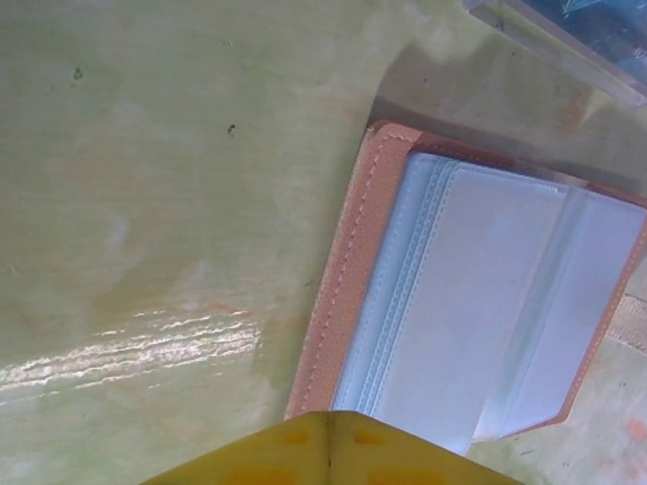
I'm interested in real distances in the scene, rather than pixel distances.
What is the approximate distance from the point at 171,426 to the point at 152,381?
0.01 metres

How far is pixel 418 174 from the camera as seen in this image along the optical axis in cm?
12.1

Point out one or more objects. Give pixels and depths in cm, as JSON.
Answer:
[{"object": "counter", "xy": [74, 359], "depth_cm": 9.9}]

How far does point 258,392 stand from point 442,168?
0.07 m

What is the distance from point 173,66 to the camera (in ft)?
0.29

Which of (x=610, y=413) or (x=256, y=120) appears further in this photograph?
(x=610, y=413)

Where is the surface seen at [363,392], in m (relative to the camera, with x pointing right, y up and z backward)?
(0.011, -0.040, -0.138)

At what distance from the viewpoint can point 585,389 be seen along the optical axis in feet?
0.86

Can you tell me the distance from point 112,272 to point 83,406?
2.9 centimetres

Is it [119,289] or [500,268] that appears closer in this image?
[119,289]

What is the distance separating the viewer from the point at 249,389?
5.02 inches

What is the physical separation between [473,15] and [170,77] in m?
0.08

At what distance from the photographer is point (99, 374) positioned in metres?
0.10

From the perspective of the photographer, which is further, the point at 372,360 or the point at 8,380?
the point at 372,360

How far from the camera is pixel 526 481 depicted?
0.26 metres

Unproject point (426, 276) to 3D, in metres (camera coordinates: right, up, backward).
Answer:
(0.026, -0.009, -0.133)

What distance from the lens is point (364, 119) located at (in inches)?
4.65

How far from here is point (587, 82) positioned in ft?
0.54
